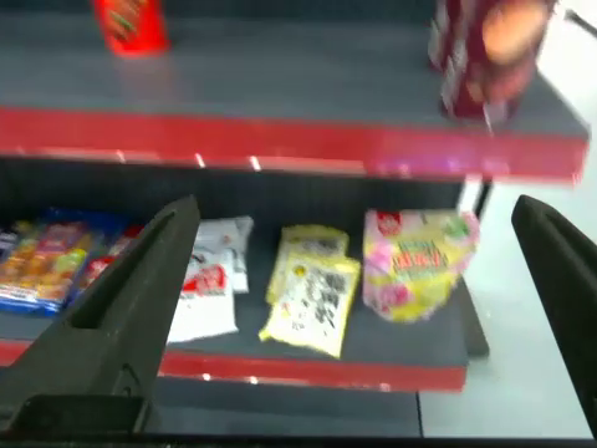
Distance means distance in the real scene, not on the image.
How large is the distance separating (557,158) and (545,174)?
17 mm

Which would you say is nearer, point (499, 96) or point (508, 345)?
point (499, 96)

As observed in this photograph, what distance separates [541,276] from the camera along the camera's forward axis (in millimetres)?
106

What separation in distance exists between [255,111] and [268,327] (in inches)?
15.90

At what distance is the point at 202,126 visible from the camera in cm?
36.0

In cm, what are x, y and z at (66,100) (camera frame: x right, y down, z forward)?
(-21.1, -11.4, 38.9)

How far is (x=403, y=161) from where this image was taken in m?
0.353

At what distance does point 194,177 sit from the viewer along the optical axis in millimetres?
796

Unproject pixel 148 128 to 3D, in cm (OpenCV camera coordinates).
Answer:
(-13.0, -8.3, 36.7)

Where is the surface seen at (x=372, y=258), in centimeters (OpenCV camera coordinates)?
(11.6, 5.3, 62.8)

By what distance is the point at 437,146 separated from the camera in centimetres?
34.7

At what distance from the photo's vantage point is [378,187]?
76.8 centimetres

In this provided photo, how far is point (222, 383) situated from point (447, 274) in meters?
0.663

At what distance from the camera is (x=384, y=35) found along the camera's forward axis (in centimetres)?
53.6

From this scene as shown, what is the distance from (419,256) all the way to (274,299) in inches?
10.29

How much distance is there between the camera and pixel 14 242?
0.810 metres

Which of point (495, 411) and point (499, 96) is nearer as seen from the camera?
point (499, 96)

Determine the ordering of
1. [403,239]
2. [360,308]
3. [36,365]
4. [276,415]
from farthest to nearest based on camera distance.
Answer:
1. [276,415]
2. [360,308]
3. [403,239]
4. [36,365]

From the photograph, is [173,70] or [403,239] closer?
[173,70]

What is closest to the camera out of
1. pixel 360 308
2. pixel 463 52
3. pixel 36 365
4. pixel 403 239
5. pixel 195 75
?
pixel 36 365

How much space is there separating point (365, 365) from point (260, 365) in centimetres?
16.6

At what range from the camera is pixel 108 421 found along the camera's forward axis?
0.207 feet

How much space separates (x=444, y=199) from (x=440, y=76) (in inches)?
14.97
